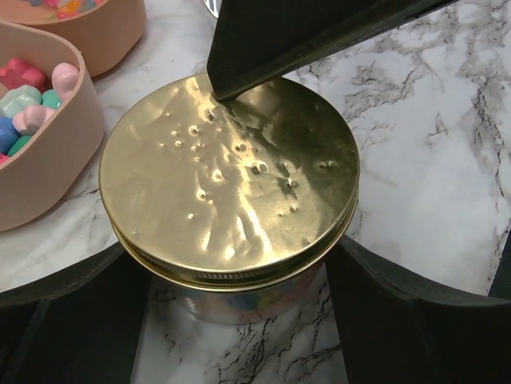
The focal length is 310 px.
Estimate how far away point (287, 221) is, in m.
0.086
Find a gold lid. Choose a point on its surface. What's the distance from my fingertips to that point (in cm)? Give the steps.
Where the fingertips would meet: pixel (244, 235), depth ≈ 14.9 cm
Gold lid: pixel (236, 190), depth ≈ 9.1 cm
Ahead = object depth - fingertip depth = 9.1 - 14.9 = -5.8 cm
Right of the fingertips ≈ 0.0 cm
Down from the fingertips ≈ -2.0 cm
Total distance = √(ahead² + right² + down²) = √((-5.8)² + 0.0² + (-2.0)²) = 6.1 cm
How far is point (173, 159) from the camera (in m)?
0.096
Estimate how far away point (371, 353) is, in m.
0.086
